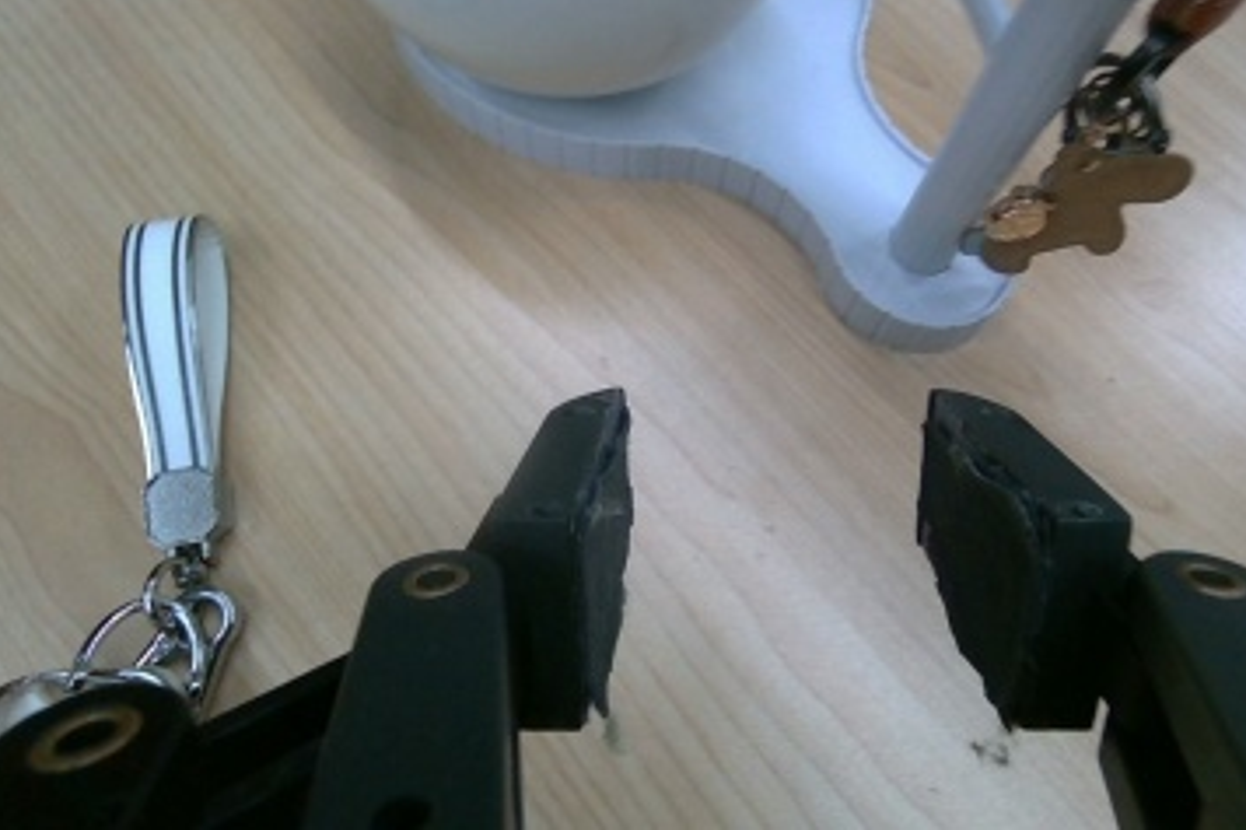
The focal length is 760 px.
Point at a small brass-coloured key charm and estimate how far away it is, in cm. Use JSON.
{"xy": [1097, 180], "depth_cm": 17.7}
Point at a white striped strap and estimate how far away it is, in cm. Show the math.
Location: (173, 267)
Endpoints: (173, 222), (178, 551)
Size in pixels = √((178 − 173)² + (551 − 222)²) = 329 px
True size ≈ 8.5 cm
Depth = focal length × true size / size in pixels = 760 × 8.5 / 329 = 19.6 cm
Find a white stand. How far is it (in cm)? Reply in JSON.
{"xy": [764, 127], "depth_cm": 23.7}
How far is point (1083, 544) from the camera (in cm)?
7.1
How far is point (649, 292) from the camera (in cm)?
22.5
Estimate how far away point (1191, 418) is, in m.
0.229
